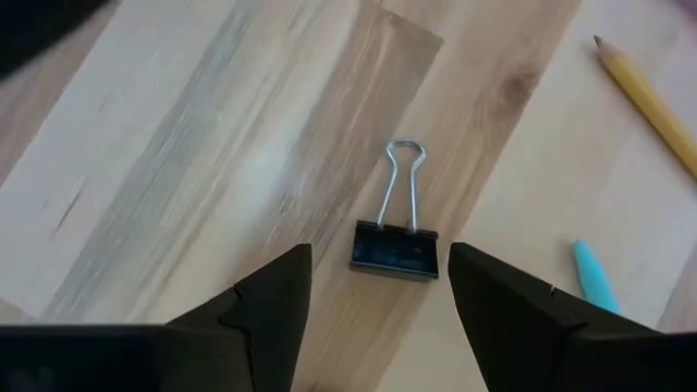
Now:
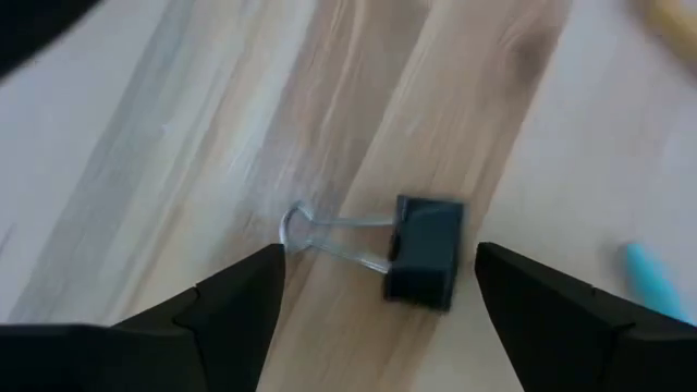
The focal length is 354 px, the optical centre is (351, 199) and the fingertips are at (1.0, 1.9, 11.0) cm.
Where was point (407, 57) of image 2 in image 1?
[422, 80]
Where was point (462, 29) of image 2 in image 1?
[466, 63]
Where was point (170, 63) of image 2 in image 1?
[226, 66]
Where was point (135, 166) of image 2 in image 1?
[190, 146]
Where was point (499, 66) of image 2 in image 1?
[493, 94]
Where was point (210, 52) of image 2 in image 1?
[260, 63]
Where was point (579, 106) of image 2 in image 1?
[552, 131]
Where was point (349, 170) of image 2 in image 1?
[367, 165]
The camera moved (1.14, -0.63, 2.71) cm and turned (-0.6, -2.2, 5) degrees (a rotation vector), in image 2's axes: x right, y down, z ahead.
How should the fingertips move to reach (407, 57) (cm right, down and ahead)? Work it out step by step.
Match in image 1: (422, 80)
Lens distortion: small
With the camera's turn undone = (422, 80) rotated by (0.6, 2.2, -5) degrees = (426, 68)
Shift in x = 426 - 407 = 19 px
Pixels from centre = 426 - 351 = 75 px
Depth = (focal length * move right - pixels from centre * move ahead) / shift = (354 * 1.14 - 75 * 2.71) / 19 = (403.56 - 203.25) / 19 = 200.31 / 19 = 10.5 cm
Right of the camera = (x - centre x) * depth / focal length = (407 - 351) * 10.5 / 354 = 1.7 cm
Down from the camera = (y - centre y) * depth / focal length = (57 - 199) * 10.5 / 354 = -4.2 cm
From the fingertips = (right, down, depth) - fingertips = (1.7, -4.2, 10.5) - (1.0, 1.9, 11.0) = (0.7, -6.1, -0.5) cm
Between the fingers? no
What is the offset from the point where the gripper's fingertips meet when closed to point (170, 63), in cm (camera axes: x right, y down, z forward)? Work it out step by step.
Match in image 1: (226, 66)
Lens distortion: small
With the camera's turn undone = (226, 66) rotated by (0.6, 2.2, -5) degrees = (230, 74)
Shift in x = 230 - 170 = 60 px
Pixels from centre = 230 - 351 = -121 px
Depth = (focal length * move right - pixels from centre * move ahead) / shift = (354 * 1.14 - (-121) * 2.71) / 60 = (403.56 - (-327.91)) / 60 = 731.47 / 60 = 12.2 cm
Right of the camera = (x - centre x) * depth / focal length = (170 - 351) * 12.2 / 354 = -6.2 cm
Down from the camera = (y - centre y) * depth / focal length = (63 - 199) * 12.2 / 354 = -4.7 cm
From the fingertips = (right, down, depth) - fingertips = (-6.2, -4.7, 12.2) - (1.0, 1.9, 11.0) = (-7.2, -6.6, 1.2) cm
Between the fingers? no
